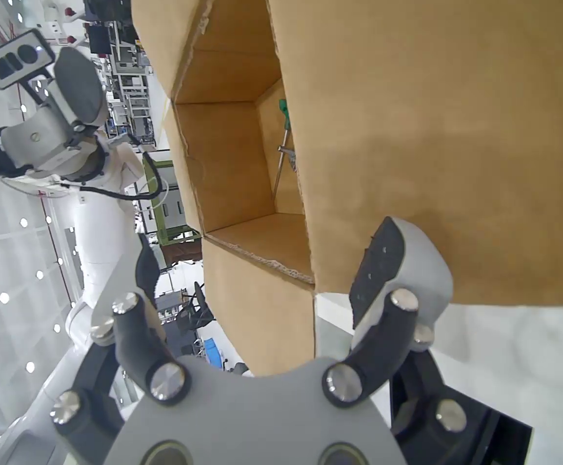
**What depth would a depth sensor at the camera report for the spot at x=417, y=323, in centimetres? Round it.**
about 8 cm

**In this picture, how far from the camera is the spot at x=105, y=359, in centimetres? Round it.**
about 7 cm

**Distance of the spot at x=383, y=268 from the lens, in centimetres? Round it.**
about 9 cm

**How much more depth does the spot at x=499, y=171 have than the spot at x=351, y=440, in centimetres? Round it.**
about 4 cm

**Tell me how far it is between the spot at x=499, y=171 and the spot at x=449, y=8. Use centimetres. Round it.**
about 7 cm

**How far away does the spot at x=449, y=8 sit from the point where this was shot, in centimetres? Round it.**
about 8 cm

